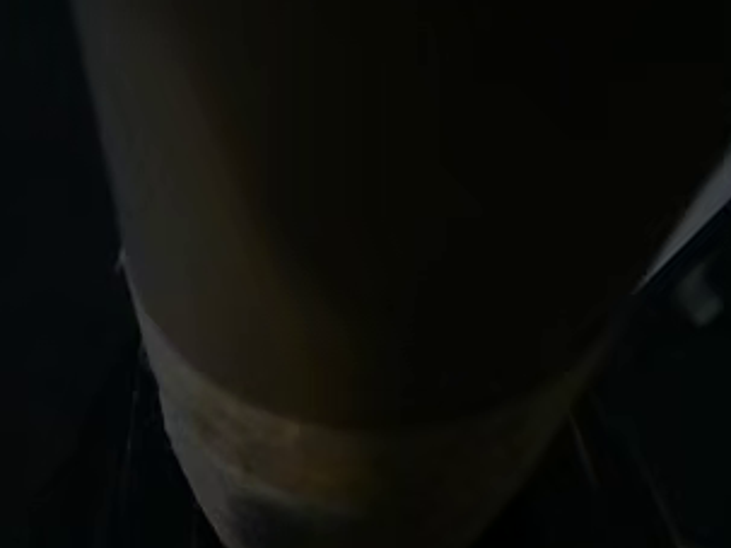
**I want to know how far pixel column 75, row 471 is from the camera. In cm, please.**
6.9 centimetres.

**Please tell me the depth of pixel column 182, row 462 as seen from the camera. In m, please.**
0.063 metres.

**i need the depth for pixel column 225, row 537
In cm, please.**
6.6 centimetres.

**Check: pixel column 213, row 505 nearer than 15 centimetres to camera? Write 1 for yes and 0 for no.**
1

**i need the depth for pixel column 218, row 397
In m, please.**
0.056 metres.

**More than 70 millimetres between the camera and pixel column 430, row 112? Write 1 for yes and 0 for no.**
0

